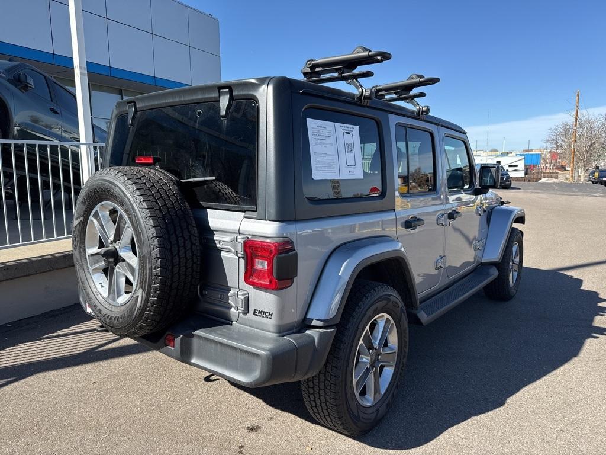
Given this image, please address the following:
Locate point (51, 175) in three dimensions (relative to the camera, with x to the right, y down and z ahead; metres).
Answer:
(-3.10, -0.64, 5.44)

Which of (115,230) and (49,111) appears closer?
(115,230)

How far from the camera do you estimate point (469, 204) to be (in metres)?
4.38

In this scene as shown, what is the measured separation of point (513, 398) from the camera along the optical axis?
10.3ft

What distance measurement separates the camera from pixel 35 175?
244 inches

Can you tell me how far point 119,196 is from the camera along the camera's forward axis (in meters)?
2.40

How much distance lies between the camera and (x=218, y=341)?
2.31m

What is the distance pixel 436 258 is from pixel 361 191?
1206mm

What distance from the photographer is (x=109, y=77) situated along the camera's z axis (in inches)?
495

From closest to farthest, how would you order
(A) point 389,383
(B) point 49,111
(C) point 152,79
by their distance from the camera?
(A) point 389,383, (B) point 49,111, (C) point 152,79

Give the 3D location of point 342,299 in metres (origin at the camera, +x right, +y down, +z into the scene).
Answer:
(0.22, 0.40, 2.46)

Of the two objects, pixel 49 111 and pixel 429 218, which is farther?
pixel 49 111

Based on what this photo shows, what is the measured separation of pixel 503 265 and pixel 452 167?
1.57 meters

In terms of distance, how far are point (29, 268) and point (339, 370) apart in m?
3.46

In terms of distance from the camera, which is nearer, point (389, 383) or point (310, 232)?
point (310, 232)

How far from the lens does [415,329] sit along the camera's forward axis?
4445 mm

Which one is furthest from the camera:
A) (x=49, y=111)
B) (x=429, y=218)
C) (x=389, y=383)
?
(x=49, y=111)

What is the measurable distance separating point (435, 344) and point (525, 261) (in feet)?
14.7

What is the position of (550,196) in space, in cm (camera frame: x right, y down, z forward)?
(1226, -154, 2181)

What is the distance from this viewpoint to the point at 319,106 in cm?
256

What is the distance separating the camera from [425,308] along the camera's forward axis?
349 centimetres

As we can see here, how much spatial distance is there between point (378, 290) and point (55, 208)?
687 cm

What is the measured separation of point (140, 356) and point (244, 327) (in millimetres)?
1763
